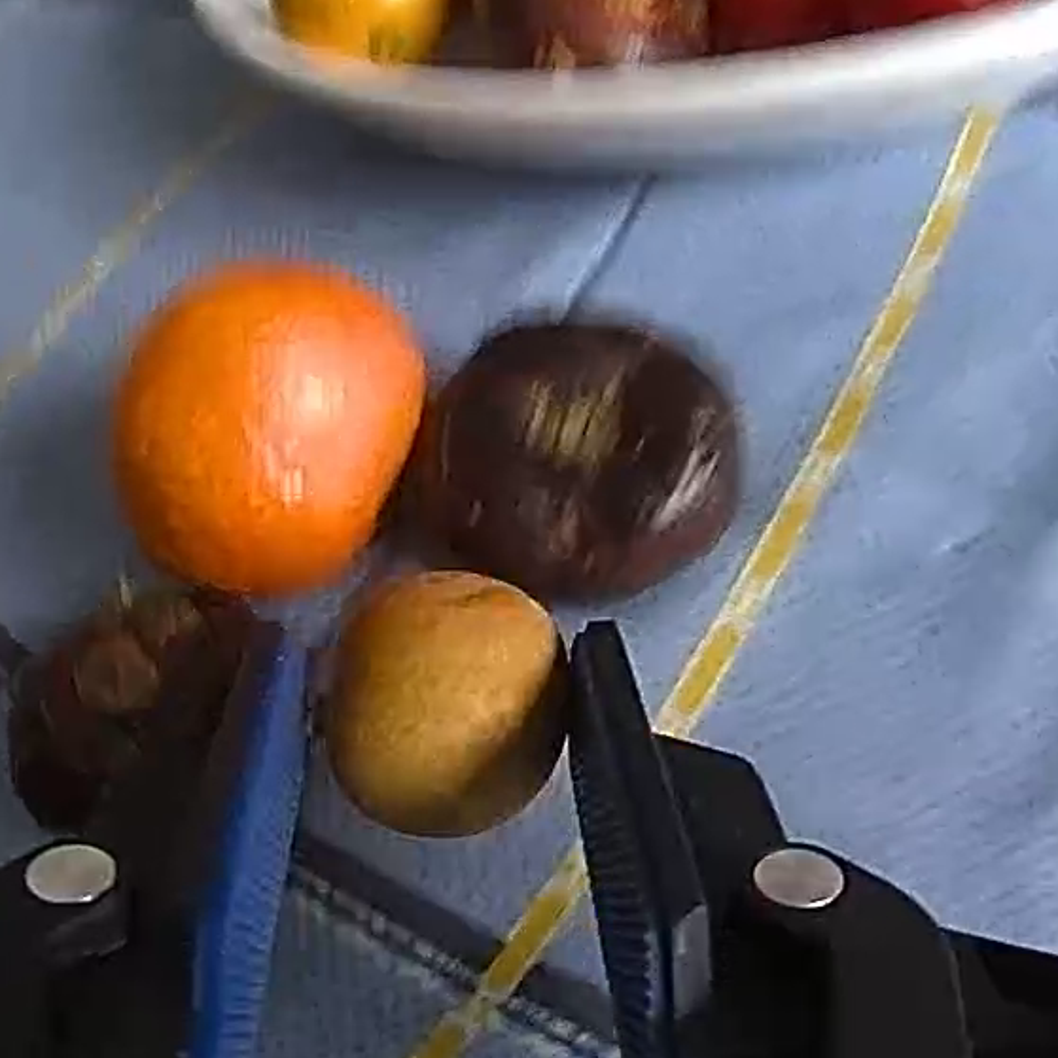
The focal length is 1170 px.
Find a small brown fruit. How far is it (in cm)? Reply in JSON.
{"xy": [443, 703], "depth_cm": 11.4}
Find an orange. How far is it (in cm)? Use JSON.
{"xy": [267, 424], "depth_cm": 14.5}
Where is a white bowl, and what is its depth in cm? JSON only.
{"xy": [737, 106], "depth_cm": 15.8}
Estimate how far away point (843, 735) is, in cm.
13.2
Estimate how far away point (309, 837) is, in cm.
14.6
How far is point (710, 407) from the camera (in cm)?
14.7
